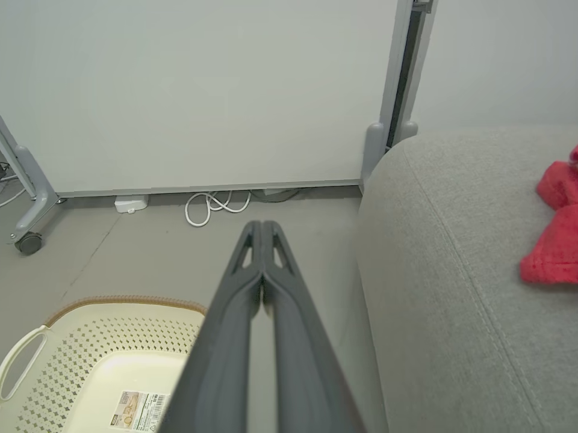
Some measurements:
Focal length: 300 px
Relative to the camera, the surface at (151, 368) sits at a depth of 51 centimeters.
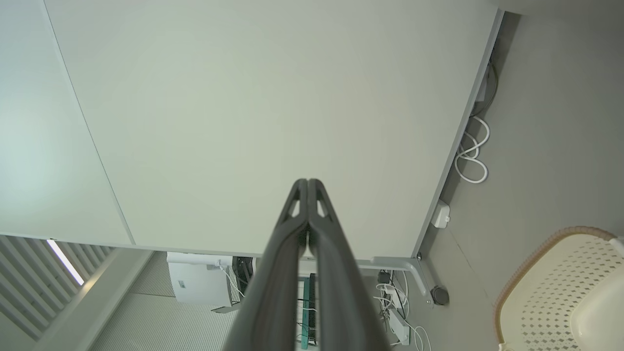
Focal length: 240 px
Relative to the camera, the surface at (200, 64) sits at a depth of 63 centimeters.
